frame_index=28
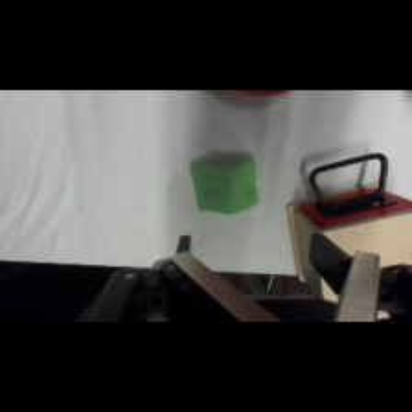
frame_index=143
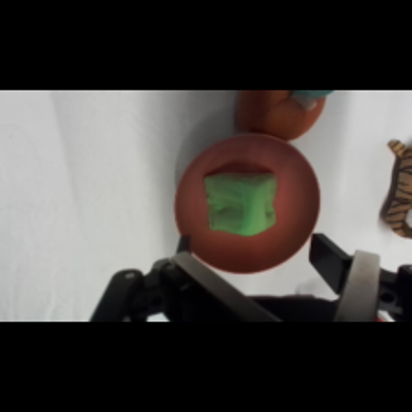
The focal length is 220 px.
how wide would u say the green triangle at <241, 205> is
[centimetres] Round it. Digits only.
8
